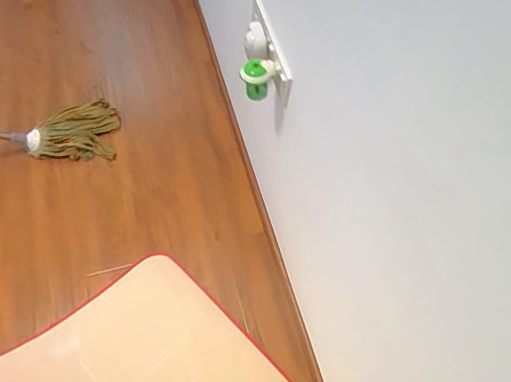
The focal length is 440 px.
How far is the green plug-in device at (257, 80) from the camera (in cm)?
87.9
